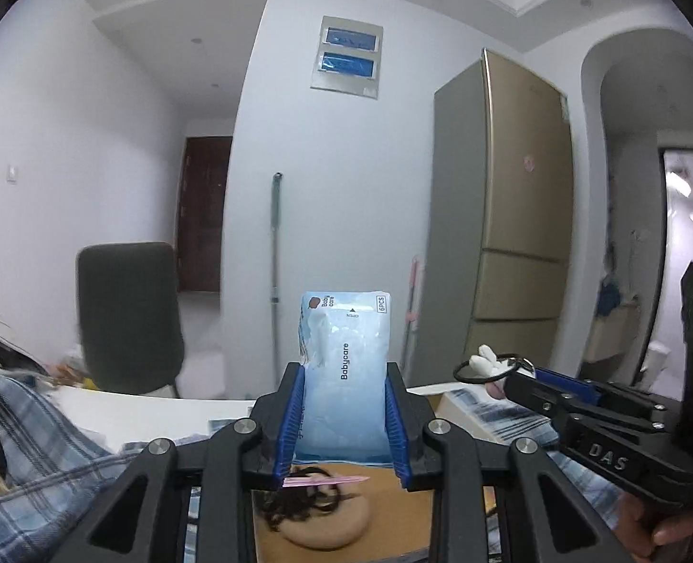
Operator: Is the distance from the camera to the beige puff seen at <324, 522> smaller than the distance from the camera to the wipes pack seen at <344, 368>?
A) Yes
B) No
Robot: B
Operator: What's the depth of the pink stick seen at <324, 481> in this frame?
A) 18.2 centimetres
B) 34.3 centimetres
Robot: A
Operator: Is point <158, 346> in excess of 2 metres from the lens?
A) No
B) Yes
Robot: A
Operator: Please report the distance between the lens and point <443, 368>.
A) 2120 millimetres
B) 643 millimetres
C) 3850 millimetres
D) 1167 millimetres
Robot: D
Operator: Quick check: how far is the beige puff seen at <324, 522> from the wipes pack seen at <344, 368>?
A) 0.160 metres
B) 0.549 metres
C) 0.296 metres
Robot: A
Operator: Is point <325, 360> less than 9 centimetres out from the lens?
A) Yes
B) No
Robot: B
